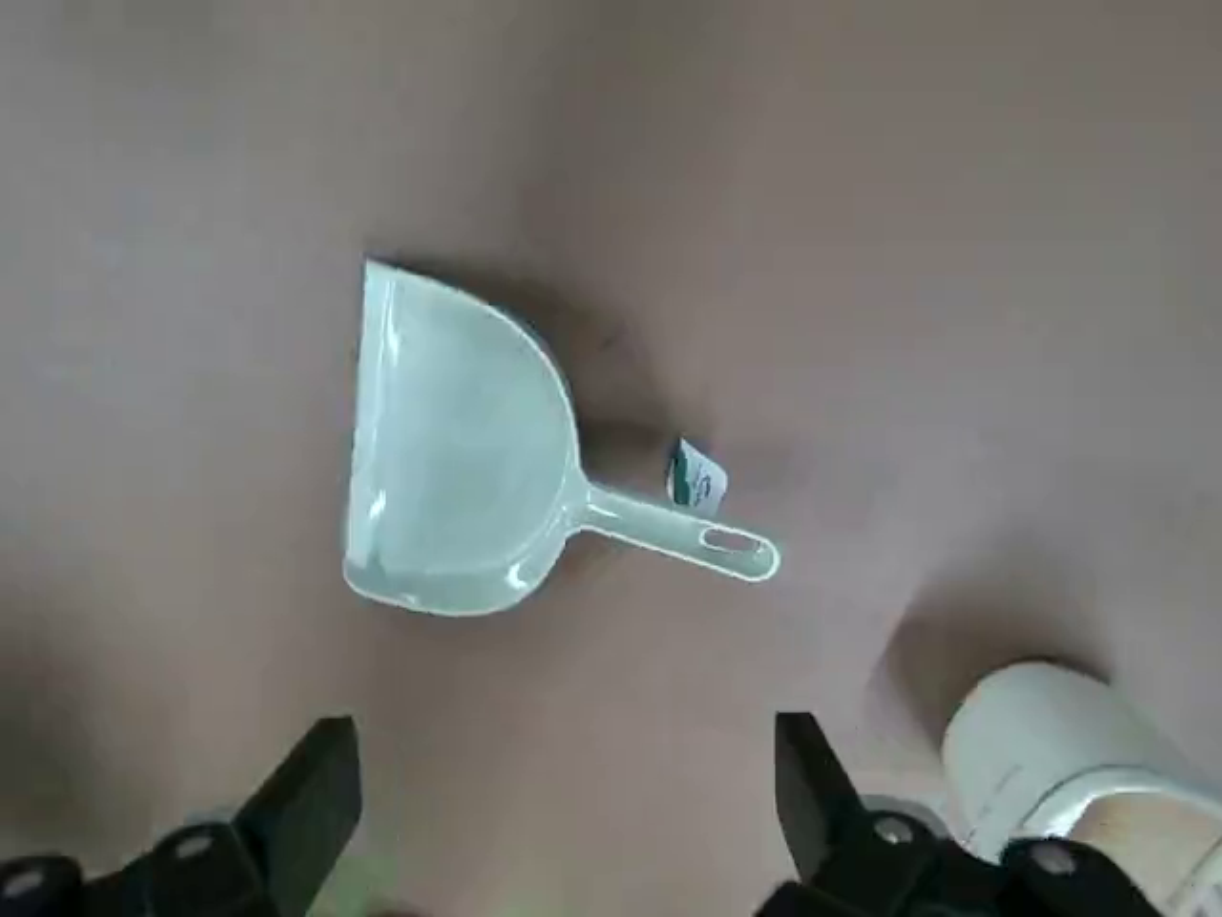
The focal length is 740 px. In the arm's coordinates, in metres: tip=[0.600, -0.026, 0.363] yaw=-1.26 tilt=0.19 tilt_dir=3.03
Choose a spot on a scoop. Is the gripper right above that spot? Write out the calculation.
Scoop: at (468, 488)
Where the gripper would land: (643, 392)
Error right in the image ≈ -0.123 m
Error up in the image ≈ -0.068 m
Image right, in the arm's axes = (cos(yaw), sin(yaw)) = (cos(-1.26), sin(-1.26)) = (0.306, -0.952)
Image up, in the arm's axes = (-sin(yaw), cos(yaw)) = (0.952, 0.306)
Move = error right × image right + error up × image up = -0.123 × (0.306, -0.952) + (-0.068) × (0.952, 0.306) = (-0.102, 0.096) m
New position = tip + move = (0.600, -0.026) + (-0.102, 0.096) = (0.498, 0.070) m
Length of the move = √((-0.102)² + 0.096²) = 0.140 m
Lined up (within 0.02 m)? 0.140 ≥ 0.02, so no
